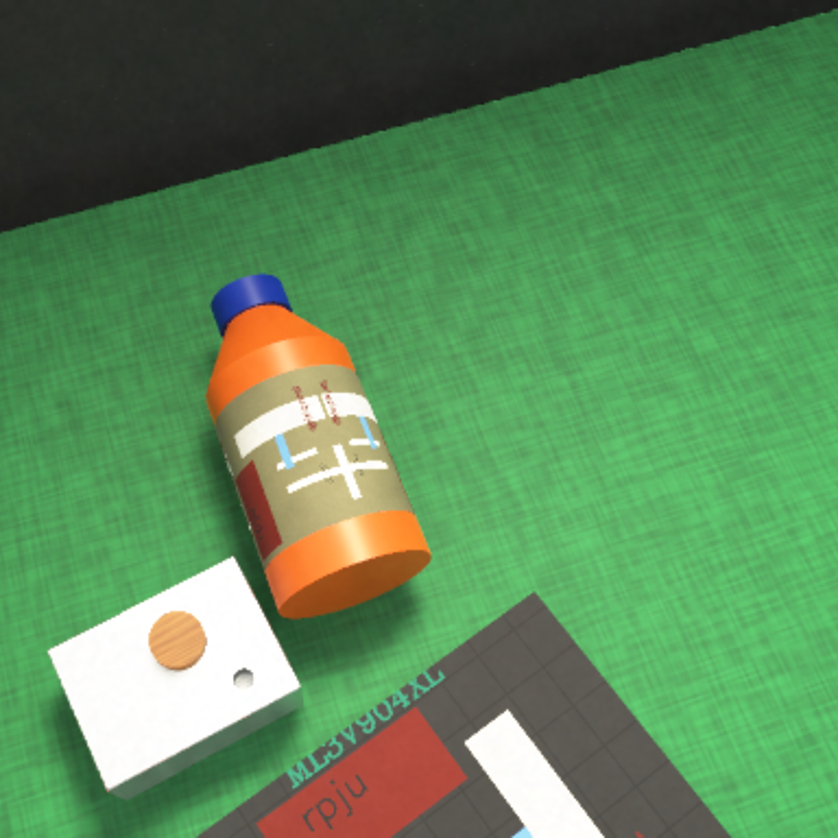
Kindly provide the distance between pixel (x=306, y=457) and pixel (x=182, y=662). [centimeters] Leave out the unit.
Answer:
8.0
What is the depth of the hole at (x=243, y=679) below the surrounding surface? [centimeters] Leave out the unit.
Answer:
0.9
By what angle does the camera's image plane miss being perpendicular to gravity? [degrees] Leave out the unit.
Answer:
24
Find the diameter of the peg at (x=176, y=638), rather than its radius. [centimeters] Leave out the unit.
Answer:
1.9
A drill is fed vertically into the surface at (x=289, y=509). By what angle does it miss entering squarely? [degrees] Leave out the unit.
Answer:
32
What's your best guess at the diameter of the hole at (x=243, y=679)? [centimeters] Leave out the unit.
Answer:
0.8
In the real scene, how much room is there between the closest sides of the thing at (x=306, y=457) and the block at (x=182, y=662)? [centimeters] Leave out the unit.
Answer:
0.5
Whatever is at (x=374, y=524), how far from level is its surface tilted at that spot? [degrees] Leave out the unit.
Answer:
21
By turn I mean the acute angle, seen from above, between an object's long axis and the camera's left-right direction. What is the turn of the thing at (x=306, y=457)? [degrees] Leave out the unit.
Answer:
68
